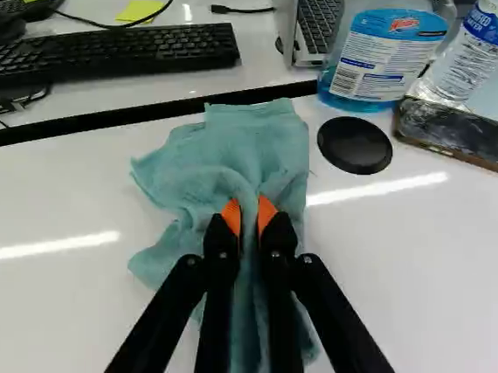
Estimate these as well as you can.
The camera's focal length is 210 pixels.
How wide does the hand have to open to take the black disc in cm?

9.2 centimeters or so.

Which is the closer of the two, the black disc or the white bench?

The white bench is closer.

